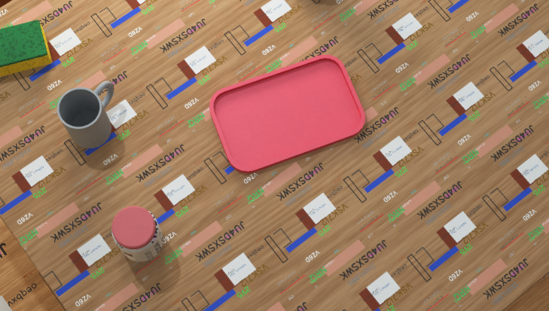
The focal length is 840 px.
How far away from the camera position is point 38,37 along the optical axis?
1379 millimetres

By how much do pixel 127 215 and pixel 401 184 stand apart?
1.454 feet

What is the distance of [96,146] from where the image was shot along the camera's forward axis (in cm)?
136.3

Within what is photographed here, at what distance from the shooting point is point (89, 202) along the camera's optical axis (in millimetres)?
1340

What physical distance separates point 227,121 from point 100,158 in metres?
0.213

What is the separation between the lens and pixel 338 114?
139.6cm

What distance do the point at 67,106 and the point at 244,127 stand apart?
0.927 ft

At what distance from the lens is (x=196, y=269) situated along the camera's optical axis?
1.313 metres

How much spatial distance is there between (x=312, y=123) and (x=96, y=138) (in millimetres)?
348

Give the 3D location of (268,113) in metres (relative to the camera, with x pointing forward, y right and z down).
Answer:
(1.392, -0.010, -0.070)

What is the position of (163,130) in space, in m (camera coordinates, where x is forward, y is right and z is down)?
(1.380, -0.181, -0.041)

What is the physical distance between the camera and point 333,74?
4.648 ft

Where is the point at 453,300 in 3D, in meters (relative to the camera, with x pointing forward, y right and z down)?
(1.312, 0.281, 0.228)

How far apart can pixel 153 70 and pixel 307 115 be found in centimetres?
26.9

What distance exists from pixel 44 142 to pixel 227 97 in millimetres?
305

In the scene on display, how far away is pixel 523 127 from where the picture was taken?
1.403 meters

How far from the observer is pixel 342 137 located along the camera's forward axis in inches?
54.06

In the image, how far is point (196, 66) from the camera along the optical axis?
1.416 meters
